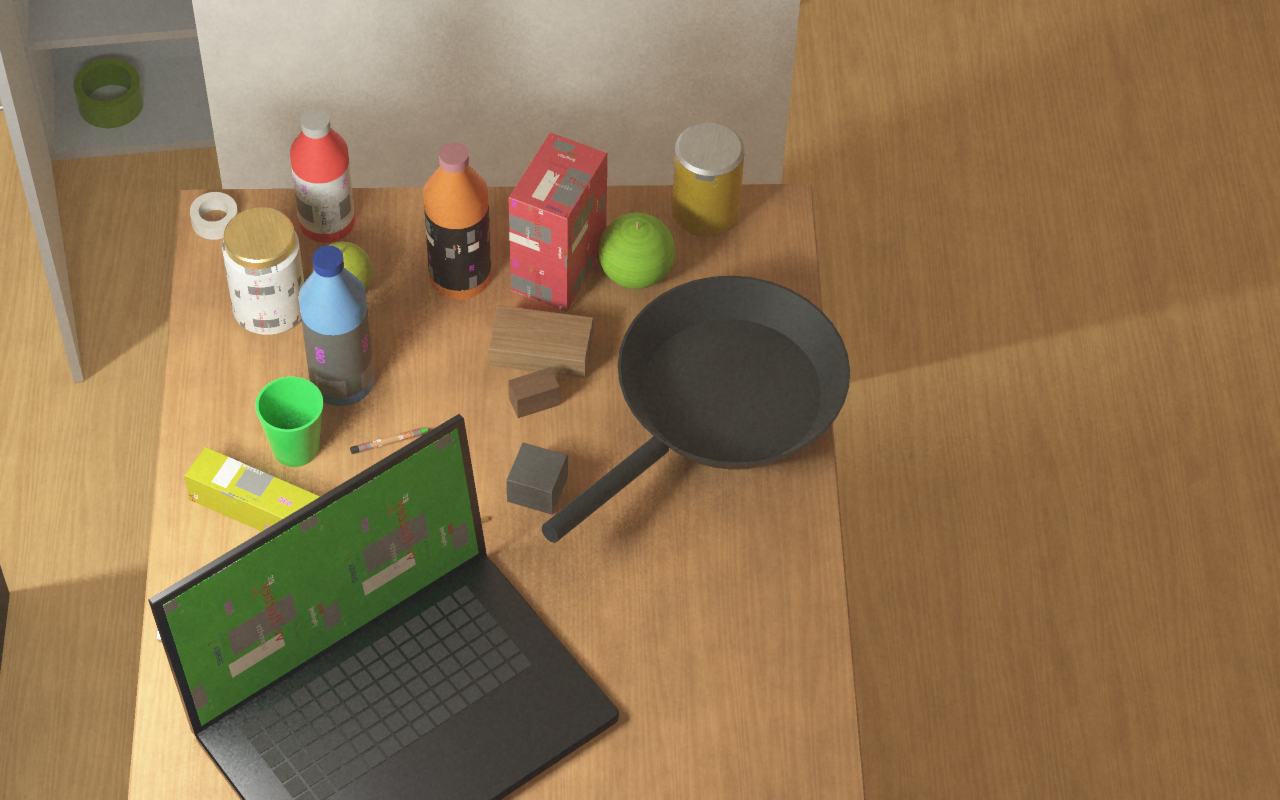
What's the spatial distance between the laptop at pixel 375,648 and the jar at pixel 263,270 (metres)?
0.42m

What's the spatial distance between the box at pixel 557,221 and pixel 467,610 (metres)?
0.41m

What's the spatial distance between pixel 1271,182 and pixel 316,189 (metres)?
1.84m

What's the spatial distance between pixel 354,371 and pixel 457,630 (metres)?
0.30m

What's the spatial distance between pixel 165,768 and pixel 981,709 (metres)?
1.38m

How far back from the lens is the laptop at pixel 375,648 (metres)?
2.61m

